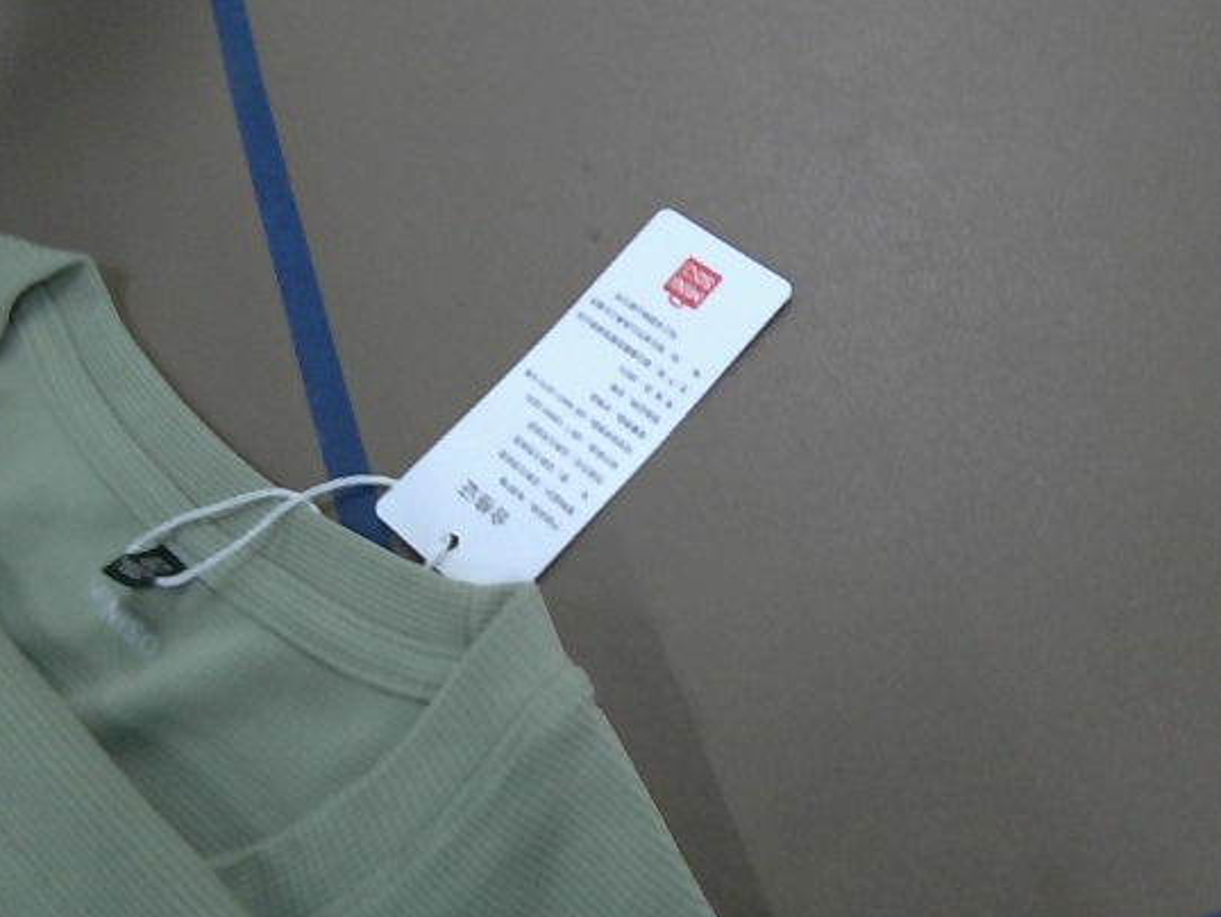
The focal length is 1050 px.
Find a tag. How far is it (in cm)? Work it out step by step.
Position in the image: (509, 486)
Edge pixels: (439, 558), (737, 250)
Apparent span = sqrt((737 - 439)^2 + (558 - 250)^2) = 429 px
Actual span: about 9.8 cm
Distance from the camera = focal length * actual span / apparent span = 1050 * 9.8 / 429 = 24.0 cm
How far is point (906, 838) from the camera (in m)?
0.191
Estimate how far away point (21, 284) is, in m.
0.279
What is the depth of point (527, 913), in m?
0.199
